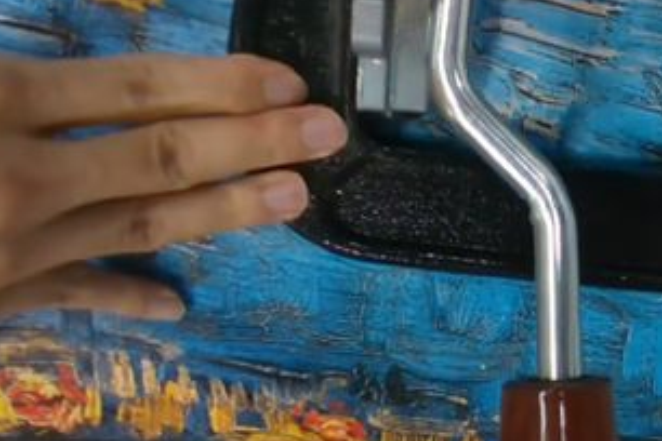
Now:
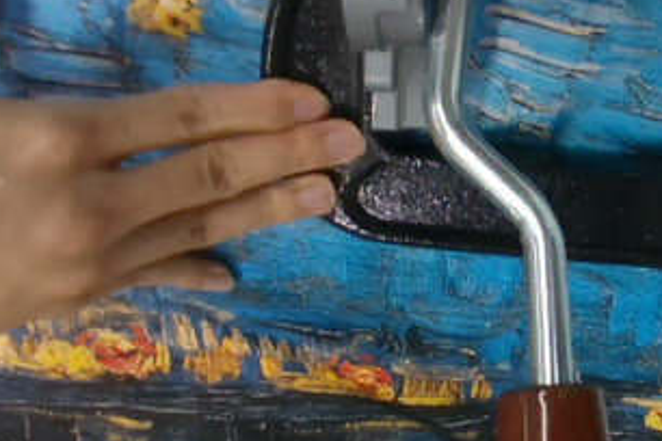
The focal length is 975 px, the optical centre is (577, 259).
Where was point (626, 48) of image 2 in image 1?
[646, 32]
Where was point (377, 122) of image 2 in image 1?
[362, 100]
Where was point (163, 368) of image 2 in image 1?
[92, 420]
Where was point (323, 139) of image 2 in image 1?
[298, 126]
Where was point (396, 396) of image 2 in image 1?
out of view
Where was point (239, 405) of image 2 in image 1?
out of view
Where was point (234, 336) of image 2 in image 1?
[181, 379]
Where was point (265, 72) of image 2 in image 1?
[232, 49]
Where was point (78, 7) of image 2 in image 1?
out of view
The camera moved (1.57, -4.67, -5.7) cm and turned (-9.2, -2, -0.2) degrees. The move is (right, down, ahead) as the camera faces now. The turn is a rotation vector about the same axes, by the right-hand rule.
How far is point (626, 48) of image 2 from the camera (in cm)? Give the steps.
Same point in image 1: (646, 32)
Lens distortion: small
With the camera's turn undone = (646, 32) rotated by (9.2, 2, 0.2) degrees = (686, -142)
Parallax in y = -142 - 48 = -190 px
Pixels from centre = -142 - 259 = -401 px
Depth = (focal length · move down - pixels from centre · move ahead) / parallax = (975 · (-4.67) - (-401) · (-5.7)) / (-190) = (-4553.25 - 2285.7) / (-190) = -6838.95 / (-190) = 36.0 cm
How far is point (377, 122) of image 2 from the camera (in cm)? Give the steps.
Same point in image 1: (362, 100)
Lens distortion: small
With the camera's turn undone = (362, 100) rotated by (9.2, 2, 0.2) degrees = (390, -65)
Parallax in y = -65 - 122 = -187 px
Pixels from centre = -65 - 259 = -324 px
Depth = (focal length · move down - pixels from centre · move ahead) / parallax = (975 · (-4.67) - (-324) · (-5.7)) / (-187) = (-4553.25 - 1846.8) / (-187) = -6400.05 / (-187) = 34.2 cm
